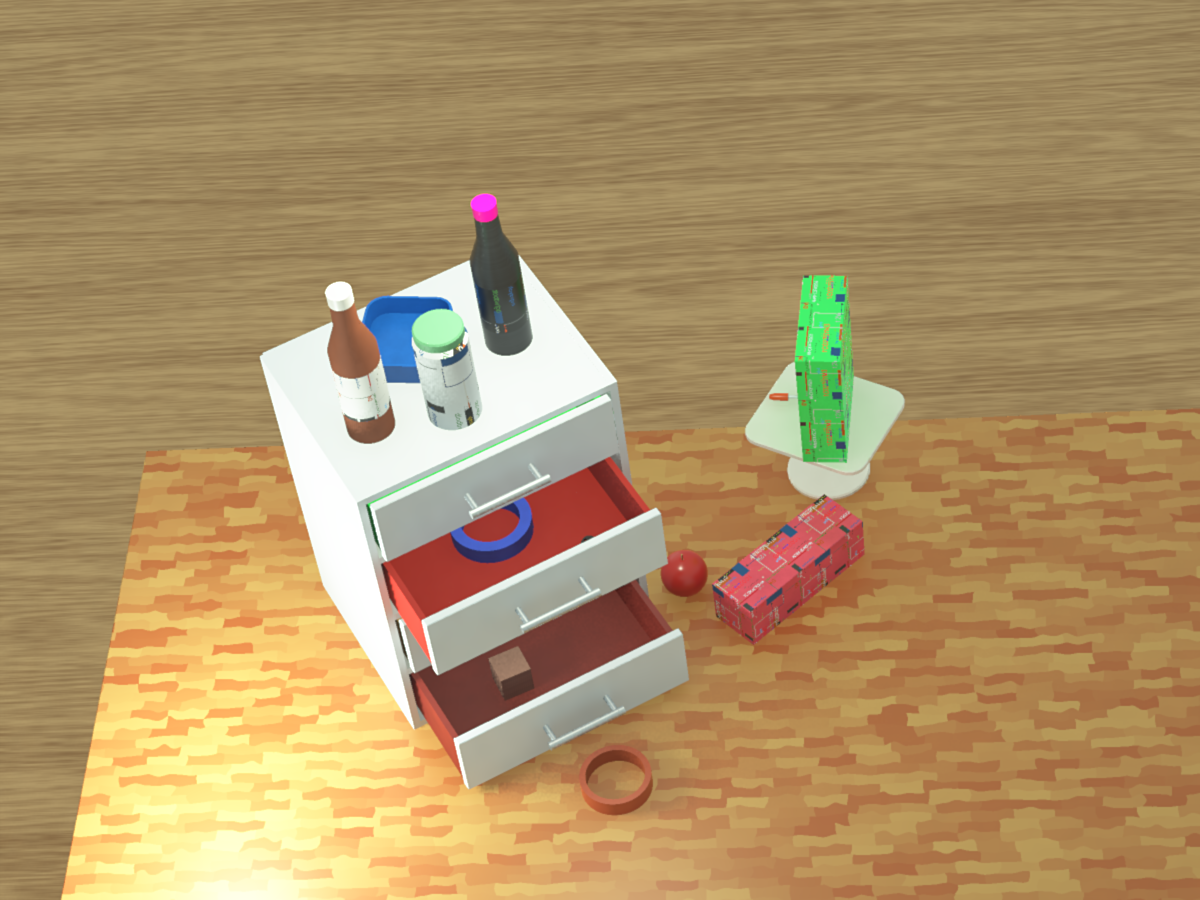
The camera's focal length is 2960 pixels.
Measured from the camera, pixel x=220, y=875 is 3.72 m away.
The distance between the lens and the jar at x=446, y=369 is 3.48 m.
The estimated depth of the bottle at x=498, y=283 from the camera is 3.55 m.
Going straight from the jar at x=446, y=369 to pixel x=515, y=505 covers 0.31 m.
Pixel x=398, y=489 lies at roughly 3.66 m from the camera.
